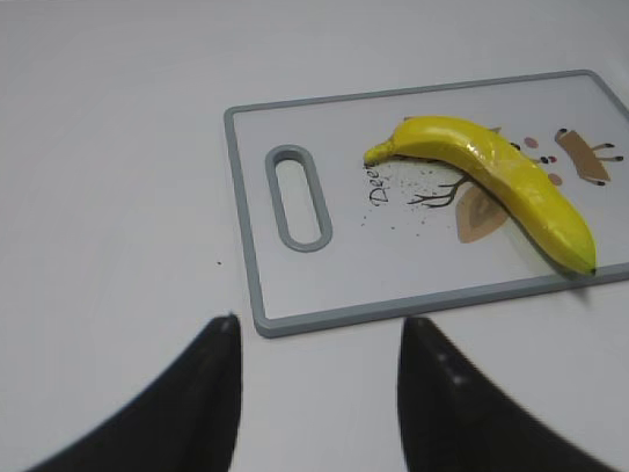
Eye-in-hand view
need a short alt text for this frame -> A yellow banana lies on a white board with a grey rim and a deer drawing, with two dark gripper fingers in the foreground.
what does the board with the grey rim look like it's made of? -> Probably plastic
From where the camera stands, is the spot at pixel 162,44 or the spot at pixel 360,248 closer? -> the spot at pixel 360,248
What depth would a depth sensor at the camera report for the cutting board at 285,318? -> 372 mm
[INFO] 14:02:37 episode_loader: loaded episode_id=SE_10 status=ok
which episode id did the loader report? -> SE_10
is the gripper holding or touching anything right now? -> No, the gripper's fingers are empty and not touching anything.
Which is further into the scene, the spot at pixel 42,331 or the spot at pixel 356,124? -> the spot at pixel 356,124
